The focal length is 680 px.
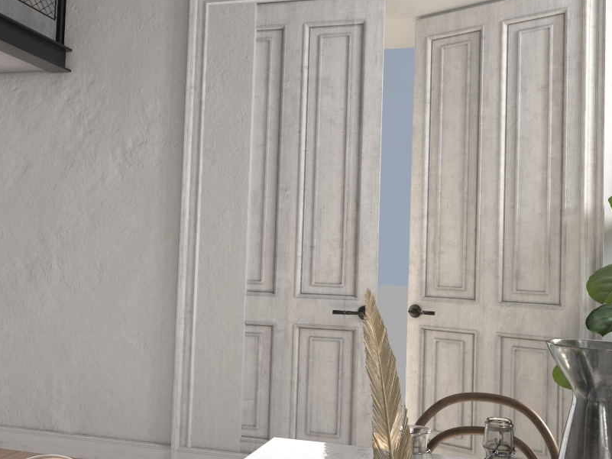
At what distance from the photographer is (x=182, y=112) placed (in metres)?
4.20

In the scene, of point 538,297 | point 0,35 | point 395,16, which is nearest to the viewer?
point 538,297

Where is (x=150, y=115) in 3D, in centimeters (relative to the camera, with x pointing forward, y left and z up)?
(427, 97, 71)

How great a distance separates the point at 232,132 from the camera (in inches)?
161

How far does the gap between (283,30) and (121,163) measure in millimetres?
1312

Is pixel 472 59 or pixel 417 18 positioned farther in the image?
pixel 417 18

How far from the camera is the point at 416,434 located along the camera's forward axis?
3.35 ft

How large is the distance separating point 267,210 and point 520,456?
1.98 meters

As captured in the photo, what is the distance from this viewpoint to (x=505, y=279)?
3777mm

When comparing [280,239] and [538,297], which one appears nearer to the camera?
[538,297]

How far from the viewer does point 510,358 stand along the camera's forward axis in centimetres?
373

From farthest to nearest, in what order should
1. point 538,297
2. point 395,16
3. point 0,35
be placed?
point 395,16, point 0,35, point 538,297

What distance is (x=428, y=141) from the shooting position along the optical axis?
4.14 metres

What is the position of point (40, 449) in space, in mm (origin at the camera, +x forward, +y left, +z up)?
(4316, 1680, -1392)

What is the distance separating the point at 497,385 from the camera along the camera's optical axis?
3.75m

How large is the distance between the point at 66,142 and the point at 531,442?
11.0ft

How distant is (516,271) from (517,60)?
3.90ft

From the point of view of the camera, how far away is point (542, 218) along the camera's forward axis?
12.0 feet

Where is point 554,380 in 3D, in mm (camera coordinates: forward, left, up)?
(3298, -1220, -743)

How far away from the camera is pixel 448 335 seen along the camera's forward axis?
3980mm

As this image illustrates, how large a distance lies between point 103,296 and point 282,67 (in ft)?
5.93

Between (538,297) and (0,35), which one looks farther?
(0,35)

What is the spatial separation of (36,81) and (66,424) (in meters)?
2.24
